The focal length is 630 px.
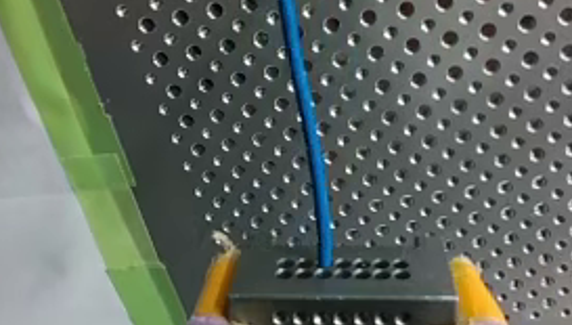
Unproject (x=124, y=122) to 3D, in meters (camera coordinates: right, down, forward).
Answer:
(-0.097, -0.024, 0.392)

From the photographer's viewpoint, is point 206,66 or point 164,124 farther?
point 164,124

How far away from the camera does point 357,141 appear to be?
37.5 cm

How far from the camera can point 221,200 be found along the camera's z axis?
0.416 metres

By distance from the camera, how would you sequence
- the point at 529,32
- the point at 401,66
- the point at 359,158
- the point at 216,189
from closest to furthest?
1. the point at 529,32
2. the point at 401,66
3. the point at 359,158
4. the point at 216,189

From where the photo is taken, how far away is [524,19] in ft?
1.073

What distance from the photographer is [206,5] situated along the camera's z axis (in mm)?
345

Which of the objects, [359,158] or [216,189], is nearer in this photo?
[359,158]

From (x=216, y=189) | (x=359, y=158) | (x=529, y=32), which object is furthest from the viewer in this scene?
(x=216, y=189)

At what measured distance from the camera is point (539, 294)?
0.416m

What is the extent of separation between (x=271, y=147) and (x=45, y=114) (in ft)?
0.454

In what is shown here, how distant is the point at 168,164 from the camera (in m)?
0.404

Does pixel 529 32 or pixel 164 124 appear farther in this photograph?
pixel 164 124

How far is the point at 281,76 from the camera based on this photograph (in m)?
0.359

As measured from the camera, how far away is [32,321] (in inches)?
19.89

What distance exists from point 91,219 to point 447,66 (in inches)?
10.05

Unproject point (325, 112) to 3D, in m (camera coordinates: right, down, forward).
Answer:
(0.023, -0.029, 0.368)

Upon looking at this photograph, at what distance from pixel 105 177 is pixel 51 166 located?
0.036m

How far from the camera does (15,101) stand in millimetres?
398

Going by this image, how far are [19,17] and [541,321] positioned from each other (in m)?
0.383

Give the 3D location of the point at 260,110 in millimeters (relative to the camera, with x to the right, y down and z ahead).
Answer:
(-15, -31, 373)

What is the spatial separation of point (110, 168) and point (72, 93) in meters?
0.053

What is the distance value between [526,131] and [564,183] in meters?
0.045
